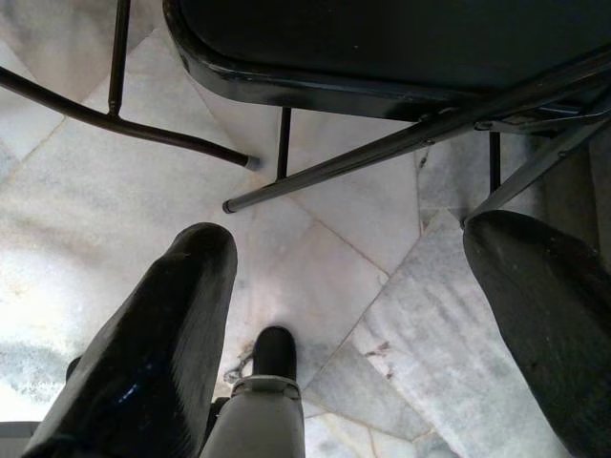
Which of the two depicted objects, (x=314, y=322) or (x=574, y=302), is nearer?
(x=574, y=302)

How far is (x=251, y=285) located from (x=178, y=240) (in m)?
0.582

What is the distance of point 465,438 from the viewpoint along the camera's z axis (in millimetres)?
644

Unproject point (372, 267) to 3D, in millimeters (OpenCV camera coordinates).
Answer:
(115, 73, 673)

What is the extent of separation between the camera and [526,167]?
40.8 cm

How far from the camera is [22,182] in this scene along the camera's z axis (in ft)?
2.188

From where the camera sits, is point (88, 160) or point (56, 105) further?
point (88, 160)

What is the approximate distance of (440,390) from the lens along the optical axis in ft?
2.138

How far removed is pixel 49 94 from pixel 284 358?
1.600ft

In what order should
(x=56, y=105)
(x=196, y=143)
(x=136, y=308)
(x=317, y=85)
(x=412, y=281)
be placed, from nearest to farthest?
(x=136, y=308) < (x=317, y=85) < (x=56, y=105) < (x=196, y=143) < (x=412, y=281)

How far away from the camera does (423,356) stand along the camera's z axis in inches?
25.88

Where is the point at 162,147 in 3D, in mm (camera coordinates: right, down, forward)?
(-256, -139, 683)

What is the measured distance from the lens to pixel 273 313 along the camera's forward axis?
2.145 feet

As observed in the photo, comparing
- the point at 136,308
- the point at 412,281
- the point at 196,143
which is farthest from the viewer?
the point at 412,281

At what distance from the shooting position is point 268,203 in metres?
0.678

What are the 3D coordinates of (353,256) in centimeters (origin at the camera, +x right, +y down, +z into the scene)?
(8.2, 5.3, 67.4)

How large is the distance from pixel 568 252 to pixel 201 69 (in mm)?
249

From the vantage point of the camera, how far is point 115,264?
652 millimetres

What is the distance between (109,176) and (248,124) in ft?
0.855

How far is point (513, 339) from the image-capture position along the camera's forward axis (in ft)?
0.278

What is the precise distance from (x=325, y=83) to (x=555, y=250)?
218 millimetres

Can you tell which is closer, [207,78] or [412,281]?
[207,78]

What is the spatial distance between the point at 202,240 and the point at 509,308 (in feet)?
0.227
